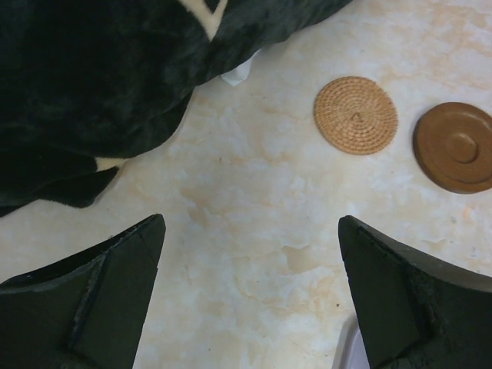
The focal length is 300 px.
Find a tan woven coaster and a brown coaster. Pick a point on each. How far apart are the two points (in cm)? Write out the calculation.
Tan woven coaster: at (356, 117), depth: about 34.6 cm
Brown coaster: at (453, 134), depth: about 34.5 cm
Offset across the image: about 11.6 cm
Depth offset = 34.6 - 34.5 = 0.1 cm
Distance = sqrt(offset across the image^2 + depth offset^2) = sqrt(11.6^2 + 0.1^2) = 11.6 cm
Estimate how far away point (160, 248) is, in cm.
14.6
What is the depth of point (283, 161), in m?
0.333
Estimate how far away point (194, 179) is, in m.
0.324
